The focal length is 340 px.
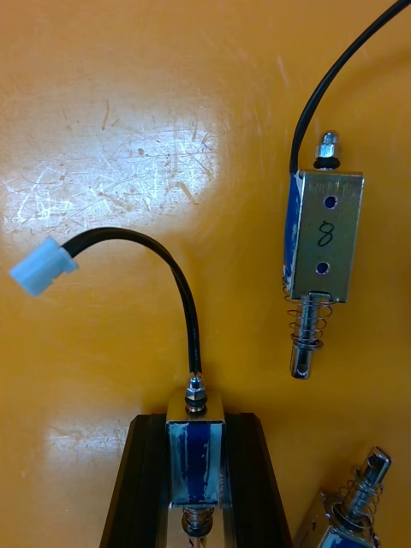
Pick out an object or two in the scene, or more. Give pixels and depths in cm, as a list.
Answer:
- yellow bin (103, 104): 9.0 cm

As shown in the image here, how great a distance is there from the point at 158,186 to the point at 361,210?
5.5 cm

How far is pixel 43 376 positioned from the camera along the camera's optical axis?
0.105 metres

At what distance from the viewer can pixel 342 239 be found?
76 millimetres

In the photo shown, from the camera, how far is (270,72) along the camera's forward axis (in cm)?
8.5

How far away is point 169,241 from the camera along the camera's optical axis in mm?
95

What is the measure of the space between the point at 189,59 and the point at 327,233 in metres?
0.057

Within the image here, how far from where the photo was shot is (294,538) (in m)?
0.108

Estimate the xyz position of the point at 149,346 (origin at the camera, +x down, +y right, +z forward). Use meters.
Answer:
(0.024, -0.014, 0.100)

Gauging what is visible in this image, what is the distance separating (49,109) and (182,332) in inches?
2.87

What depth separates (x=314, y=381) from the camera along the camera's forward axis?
9.8cm

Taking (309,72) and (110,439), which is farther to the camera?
(110,439)

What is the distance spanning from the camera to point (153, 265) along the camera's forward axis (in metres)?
0.096

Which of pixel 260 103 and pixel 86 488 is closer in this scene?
pixel 260 103

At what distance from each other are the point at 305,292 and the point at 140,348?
0.051m

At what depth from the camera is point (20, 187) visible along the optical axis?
96mm

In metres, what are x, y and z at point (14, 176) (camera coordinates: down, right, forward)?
(-0.025, -0.052, 0.096)
